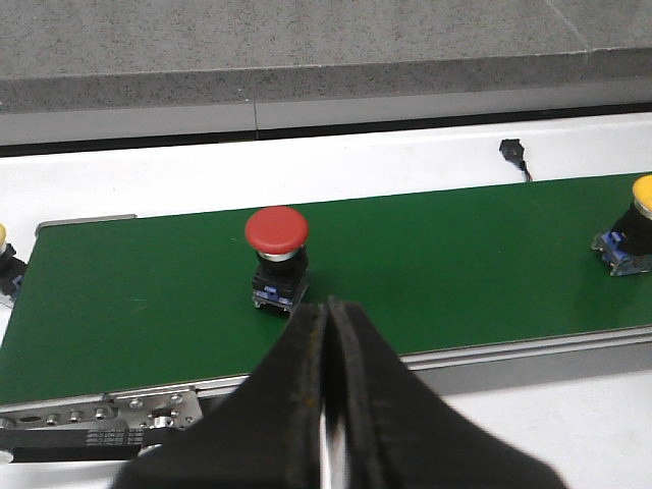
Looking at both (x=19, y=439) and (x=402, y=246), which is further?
(x=402, y=246)

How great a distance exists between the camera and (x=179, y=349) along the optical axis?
32.9cm

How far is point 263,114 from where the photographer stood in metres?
0.573

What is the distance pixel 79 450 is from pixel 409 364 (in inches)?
8.32

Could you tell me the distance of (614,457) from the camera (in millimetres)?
353

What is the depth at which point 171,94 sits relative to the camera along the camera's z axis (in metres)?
0.528

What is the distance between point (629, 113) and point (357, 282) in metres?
0.481

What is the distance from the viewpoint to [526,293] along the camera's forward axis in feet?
1.189

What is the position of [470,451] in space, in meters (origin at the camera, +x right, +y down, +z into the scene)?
(0.018, 0.029, 0.062)

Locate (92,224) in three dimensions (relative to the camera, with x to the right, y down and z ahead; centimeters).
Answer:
(-18.8, 0.2, 40.2)

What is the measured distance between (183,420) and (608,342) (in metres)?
0.297

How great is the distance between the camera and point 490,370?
39.7cm

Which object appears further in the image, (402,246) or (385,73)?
(385,73)

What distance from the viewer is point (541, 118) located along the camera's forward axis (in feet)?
2.049

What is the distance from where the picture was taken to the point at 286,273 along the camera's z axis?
319mm

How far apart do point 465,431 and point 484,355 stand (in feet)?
0.962

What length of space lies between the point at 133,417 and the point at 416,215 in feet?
0.833

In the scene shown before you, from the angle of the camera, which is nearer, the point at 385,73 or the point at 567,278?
the point at 567,278

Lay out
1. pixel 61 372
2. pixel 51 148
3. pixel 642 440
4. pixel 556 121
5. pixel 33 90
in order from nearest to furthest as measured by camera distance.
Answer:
pixel 61 372 < pixel 642 440 < pixel 33 90 < pixel 51 148 < pixel 556 121

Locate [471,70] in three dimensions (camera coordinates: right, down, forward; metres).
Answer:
(0.157, -0.165, 0.548)

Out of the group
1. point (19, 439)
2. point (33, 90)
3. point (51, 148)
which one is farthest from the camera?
point (51, 148)

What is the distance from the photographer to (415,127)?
622 mm

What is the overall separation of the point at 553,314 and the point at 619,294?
55mm
